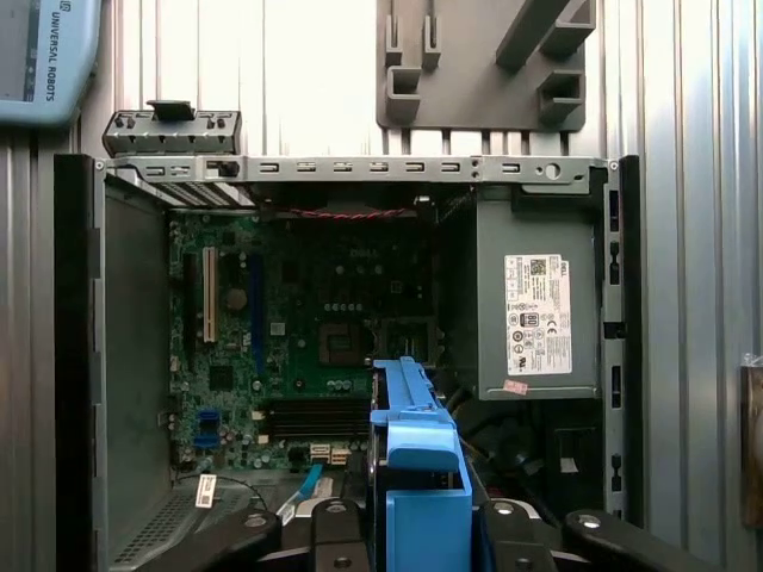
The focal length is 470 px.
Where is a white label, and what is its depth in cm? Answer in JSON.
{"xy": [539, 327], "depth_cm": 30.6}
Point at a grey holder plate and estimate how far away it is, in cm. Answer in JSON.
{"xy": [461, 64], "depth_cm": 46.0}
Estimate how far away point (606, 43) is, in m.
0.474
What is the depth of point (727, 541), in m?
0.474
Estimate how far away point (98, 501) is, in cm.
28.2
